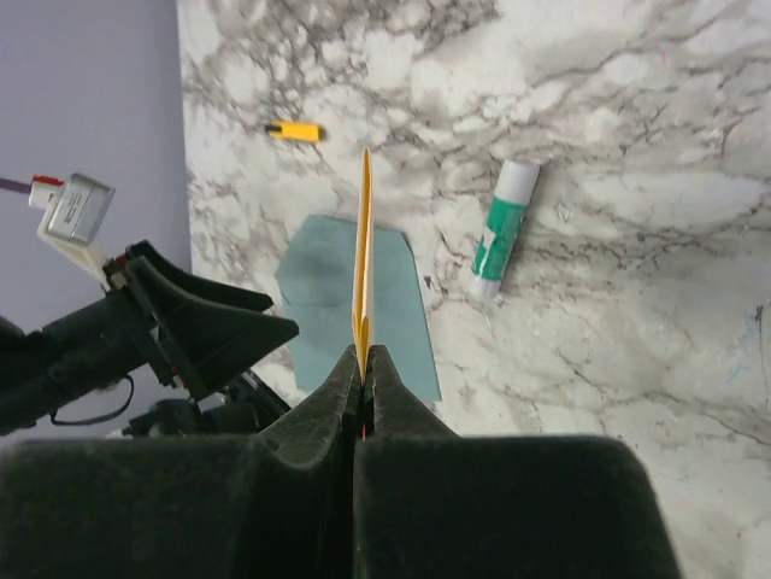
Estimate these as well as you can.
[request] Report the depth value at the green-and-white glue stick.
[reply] 25.2 cm.
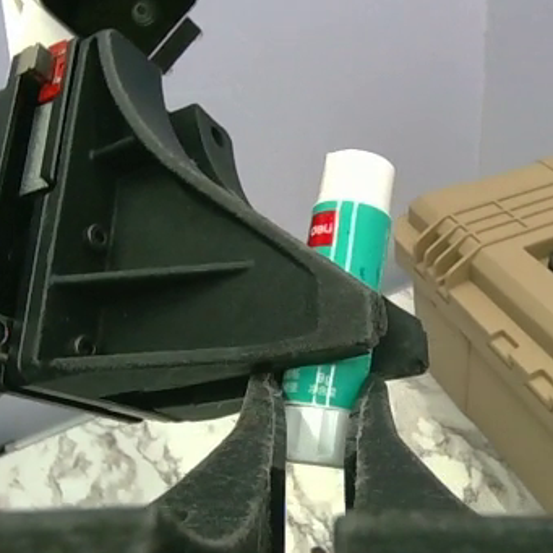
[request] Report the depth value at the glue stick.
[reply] 14.5 cm.
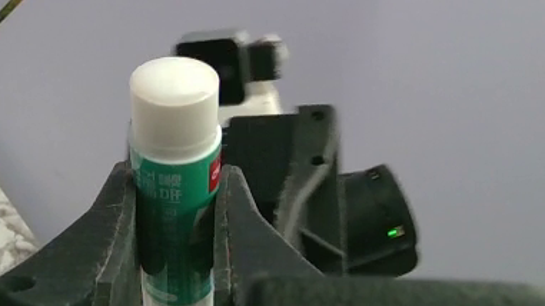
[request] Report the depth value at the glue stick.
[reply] 10.9 cm.
